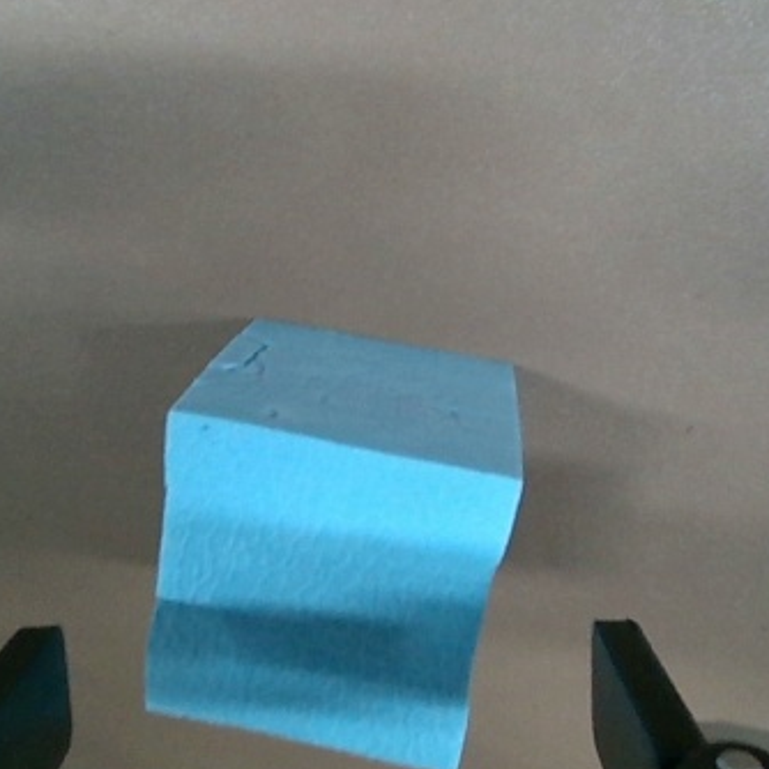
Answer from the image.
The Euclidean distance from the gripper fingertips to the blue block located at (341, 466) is 46 mm.
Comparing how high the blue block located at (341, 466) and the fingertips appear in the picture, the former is higher.
